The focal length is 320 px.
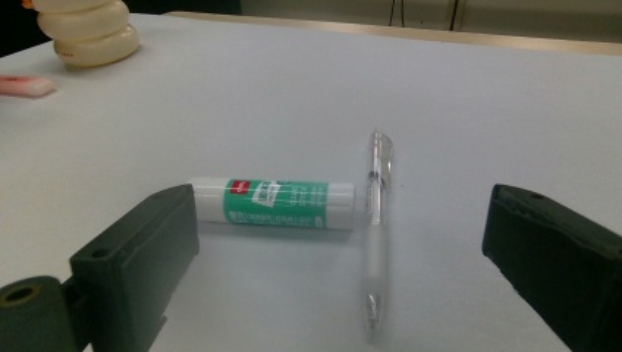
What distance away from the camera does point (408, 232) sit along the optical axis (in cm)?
17.2

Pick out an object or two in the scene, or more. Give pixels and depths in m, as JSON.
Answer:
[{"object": "glue stick", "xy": [272, 201], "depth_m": 0.170}, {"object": "pen", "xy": [377, 226], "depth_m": 0.176}]

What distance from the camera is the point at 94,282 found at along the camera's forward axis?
0.059 meters

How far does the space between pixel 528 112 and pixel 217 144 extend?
24.5 centimetres

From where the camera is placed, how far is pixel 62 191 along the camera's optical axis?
22.6 cm

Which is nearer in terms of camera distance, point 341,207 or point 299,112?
point 341,207

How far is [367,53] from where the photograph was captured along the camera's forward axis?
361mm

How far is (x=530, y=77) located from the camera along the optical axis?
0.940ft

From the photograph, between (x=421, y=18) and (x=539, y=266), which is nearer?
(x=539, y=266)

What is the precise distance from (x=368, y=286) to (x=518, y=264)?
0.081m

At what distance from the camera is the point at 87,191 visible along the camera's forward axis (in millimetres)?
223

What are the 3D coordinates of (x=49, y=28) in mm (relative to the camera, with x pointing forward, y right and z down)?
(370, -305, -174)

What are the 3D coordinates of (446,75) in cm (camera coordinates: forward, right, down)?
(30.3, 13.1, -9.7)

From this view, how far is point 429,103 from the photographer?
0.882 feet

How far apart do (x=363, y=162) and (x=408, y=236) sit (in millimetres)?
67

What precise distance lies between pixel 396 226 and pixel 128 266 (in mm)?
143

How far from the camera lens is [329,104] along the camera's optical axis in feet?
0.927

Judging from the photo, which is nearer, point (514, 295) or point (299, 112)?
point (514, 295)
